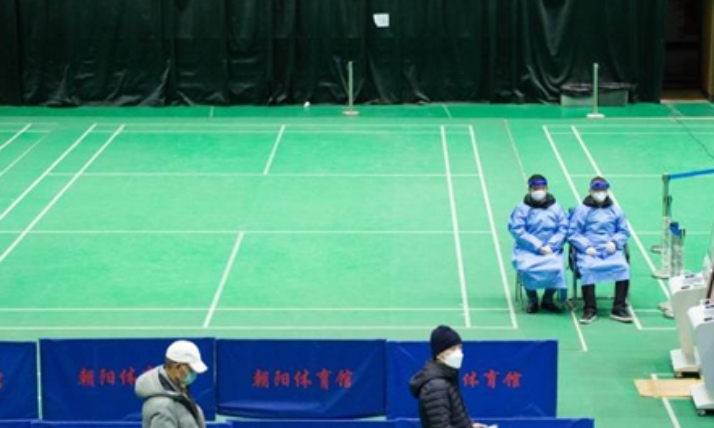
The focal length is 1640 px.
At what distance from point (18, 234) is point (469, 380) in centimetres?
1037

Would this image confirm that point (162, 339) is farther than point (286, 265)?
No

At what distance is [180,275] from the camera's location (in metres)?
20.8

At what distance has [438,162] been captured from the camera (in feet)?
91.8

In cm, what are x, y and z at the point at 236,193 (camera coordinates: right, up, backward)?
(-187, 33, -2568)

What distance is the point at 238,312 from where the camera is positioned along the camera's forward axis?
19.0 m

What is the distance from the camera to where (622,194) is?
2505 centimetres

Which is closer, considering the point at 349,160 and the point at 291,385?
the point at 291,385

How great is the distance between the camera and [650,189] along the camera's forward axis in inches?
1000

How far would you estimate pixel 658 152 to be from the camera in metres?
28.5

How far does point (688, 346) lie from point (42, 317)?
7389 mm

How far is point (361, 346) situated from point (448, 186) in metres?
11.6

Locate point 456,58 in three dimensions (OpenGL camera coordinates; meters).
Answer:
(2.08, 3.25, -34.34)

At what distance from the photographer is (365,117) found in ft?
108

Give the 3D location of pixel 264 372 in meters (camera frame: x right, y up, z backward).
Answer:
(-0.83, -1.42, -14.66)

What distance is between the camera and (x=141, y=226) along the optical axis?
23.5 meters

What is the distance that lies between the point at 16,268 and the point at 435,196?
7.00 meters

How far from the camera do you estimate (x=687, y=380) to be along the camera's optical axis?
16.4 m

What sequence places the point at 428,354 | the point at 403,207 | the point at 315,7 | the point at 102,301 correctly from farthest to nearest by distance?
the point at 315,7 → the point at 403,207 → the point at 102,301 → the point at 428,354

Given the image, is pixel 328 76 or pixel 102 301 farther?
pixel 328 76

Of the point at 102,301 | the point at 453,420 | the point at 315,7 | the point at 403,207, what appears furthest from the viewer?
the point at 315,7

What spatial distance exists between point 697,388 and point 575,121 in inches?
656

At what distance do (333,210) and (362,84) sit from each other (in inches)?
411
